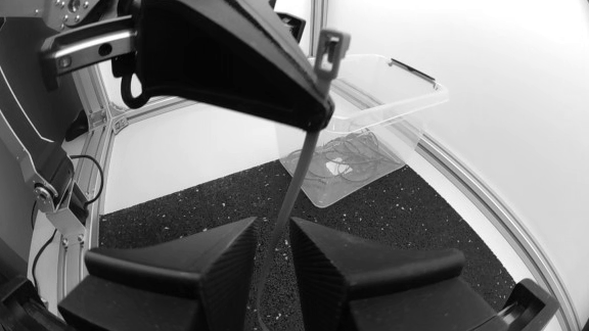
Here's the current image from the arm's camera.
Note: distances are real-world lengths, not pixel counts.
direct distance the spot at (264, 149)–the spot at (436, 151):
38.3 cm
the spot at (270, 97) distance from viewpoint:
7.3 cm
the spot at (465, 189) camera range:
40.2 cm
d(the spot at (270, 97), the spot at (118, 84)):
68.3 cm
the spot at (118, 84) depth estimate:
49.5 cm
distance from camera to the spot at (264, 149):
47.3 cm
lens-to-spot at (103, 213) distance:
31.7 cm
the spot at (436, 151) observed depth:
45.6 cm
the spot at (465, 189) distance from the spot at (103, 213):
72.9 cm
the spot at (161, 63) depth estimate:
7.7 cm
